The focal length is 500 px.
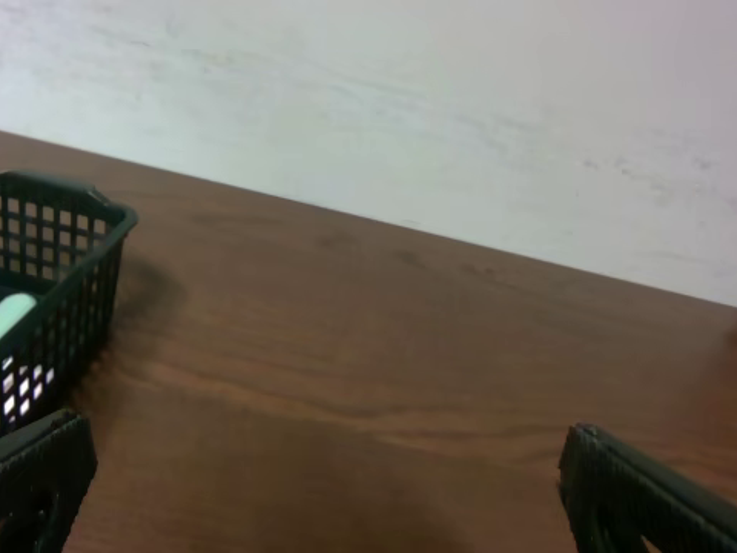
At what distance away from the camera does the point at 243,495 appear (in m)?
0.26

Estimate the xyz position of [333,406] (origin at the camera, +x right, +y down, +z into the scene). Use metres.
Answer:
(-0.024, 0.088, 0.339)

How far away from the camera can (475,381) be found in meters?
0.40

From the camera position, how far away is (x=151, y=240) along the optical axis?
1.477ft

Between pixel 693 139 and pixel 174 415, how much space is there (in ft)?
2.00

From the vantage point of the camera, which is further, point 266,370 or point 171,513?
point 266,370

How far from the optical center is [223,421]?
0.30 m

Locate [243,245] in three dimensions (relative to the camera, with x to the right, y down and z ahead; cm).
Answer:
(-12.5, -3.1, 48.7)

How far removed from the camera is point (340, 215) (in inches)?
23.87

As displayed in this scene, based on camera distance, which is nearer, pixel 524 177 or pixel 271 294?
pixel 271 294

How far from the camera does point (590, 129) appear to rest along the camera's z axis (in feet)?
1.90

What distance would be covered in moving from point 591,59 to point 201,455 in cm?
53.7

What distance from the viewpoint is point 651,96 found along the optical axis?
56.3 cm

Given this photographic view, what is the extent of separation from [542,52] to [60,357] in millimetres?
528

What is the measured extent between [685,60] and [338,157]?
0.38 m

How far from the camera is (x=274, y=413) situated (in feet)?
1.04

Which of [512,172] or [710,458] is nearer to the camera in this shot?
[710,458]

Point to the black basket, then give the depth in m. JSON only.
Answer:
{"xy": [5, 245], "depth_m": 0.322}
